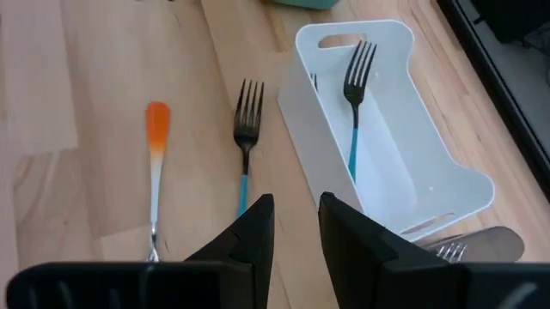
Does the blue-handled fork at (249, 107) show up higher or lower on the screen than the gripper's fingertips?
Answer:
Higher.
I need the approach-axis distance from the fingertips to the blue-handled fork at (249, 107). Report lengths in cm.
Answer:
19.5 centimeters.
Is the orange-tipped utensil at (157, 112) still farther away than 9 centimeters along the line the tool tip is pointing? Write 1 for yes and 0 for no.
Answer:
1
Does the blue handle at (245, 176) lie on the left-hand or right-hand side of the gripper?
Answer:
Left.
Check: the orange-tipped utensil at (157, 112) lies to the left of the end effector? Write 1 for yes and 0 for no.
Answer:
1
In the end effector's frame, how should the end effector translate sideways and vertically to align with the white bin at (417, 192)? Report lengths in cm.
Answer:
15.1 centimeters to the right, 9.2 centimeters down.
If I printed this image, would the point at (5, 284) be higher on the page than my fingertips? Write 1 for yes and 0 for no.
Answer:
0.
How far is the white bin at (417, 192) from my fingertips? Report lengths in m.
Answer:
0.252 meters.
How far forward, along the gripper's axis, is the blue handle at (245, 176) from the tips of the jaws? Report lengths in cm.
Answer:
14.4 centimeters.
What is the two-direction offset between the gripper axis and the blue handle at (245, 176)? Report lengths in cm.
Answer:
3.7 centimeters to the left, 5.5 centimeters down.
